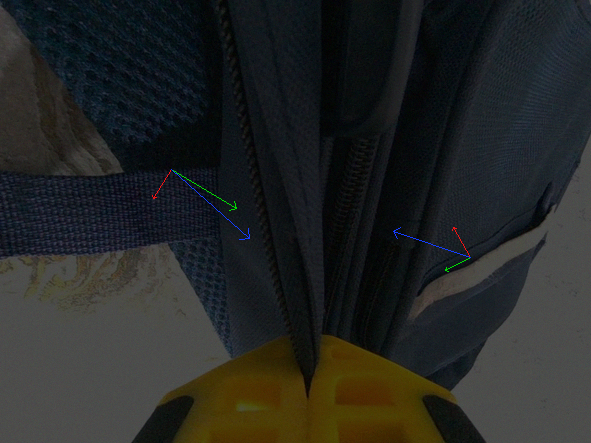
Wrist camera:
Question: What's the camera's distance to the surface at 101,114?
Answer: About 9.7cm

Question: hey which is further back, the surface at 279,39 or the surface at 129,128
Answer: The surface at 129,128

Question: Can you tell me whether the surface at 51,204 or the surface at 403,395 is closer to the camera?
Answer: The surface at 403,395

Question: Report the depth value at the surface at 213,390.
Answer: About 6.6cm

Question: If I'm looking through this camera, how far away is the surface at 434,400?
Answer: About 6.1cm

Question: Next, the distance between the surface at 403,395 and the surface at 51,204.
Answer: About 9.8cm

